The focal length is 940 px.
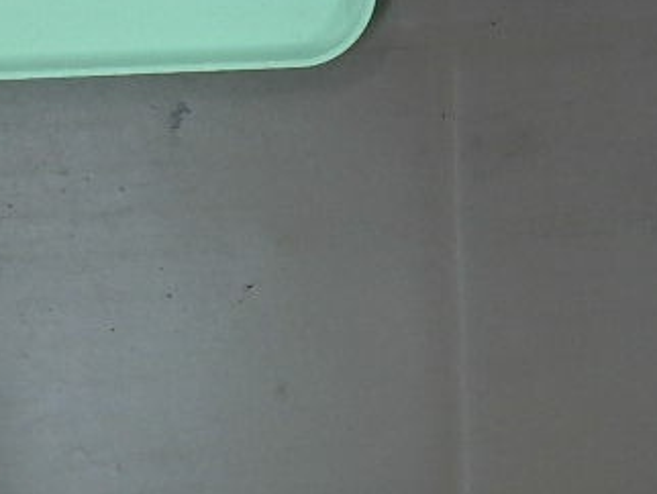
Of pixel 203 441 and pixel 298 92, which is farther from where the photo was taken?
pixel 203 441

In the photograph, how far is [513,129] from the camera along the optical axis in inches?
16.44

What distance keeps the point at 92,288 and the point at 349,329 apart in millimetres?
119

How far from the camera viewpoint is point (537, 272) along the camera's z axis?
430 mm

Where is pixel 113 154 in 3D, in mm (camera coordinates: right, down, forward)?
(-94, -41, 434)

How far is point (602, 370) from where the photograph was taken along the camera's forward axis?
43.8 centimetres

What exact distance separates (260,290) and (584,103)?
0.170 m

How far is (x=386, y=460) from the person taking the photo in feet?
1.493

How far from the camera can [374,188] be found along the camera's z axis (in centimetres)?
42.8

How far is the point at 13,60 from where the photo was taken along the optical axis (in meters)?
0.426

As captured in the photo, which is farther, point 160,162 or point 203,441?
point 203,441

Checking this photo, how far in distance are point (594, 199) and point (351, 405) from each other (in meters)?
0.150

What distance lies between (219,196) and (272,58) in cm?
6.6

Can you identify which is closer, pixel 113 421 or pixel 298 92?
pixel 298 92

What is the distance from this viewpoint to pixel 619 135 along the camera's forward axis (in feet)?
1.359

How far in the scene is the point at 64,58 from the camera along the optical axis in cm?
42.4

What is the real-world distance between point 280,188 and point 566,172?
0.424 feet

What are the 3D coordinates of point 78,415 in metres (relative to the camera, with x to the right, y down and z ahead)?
(-0.118, 0.081, 0.462)

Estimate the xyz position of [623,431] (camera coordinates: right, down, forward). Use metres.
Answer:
(0.143, 0.090, 0.443)

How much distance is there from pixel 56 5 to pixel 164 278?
12.5cm

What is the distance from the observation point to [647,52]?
406 mm
